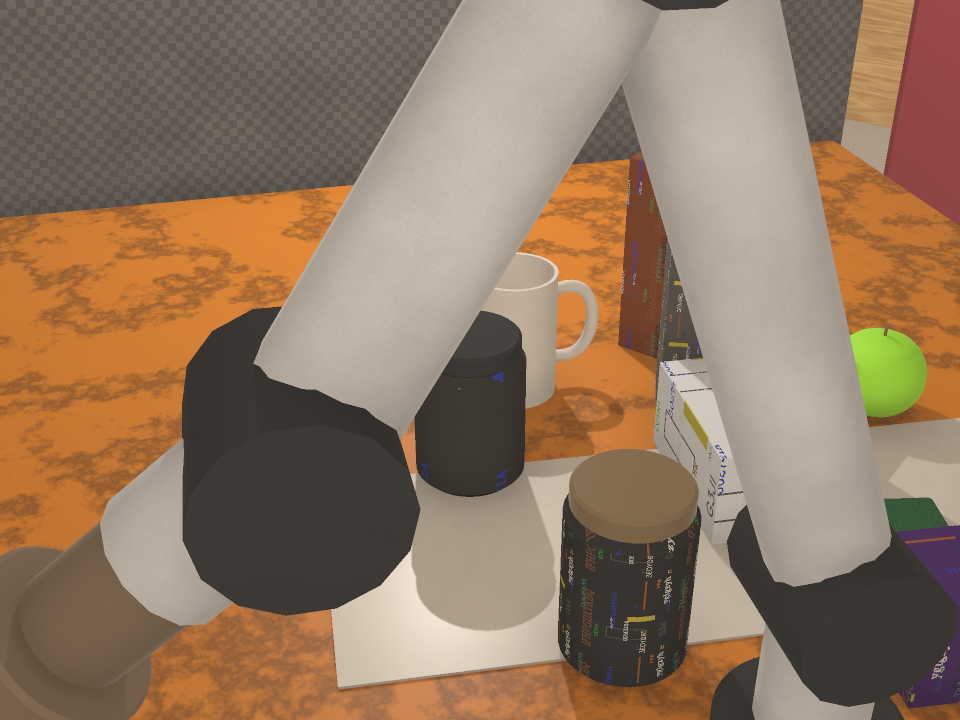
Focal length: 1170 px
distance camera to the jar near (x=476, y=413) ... 80 cm
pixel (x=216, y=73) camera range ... 127 cm
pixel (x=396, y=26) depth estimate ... 129 cm
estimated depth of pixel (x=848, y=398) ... 48 cm
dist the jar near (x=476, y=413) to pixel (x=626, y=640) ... 21 cm
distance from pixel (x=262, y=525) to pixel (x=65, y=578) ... 10 cm
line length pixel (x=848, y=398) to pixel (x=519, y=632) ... 31 cm
